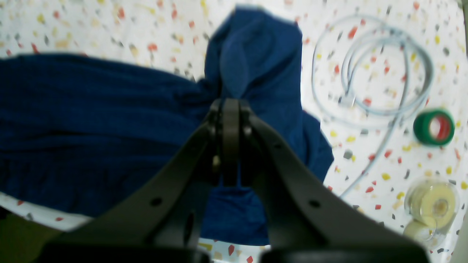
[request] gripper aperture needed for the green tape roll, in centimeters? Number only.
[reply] 5.5
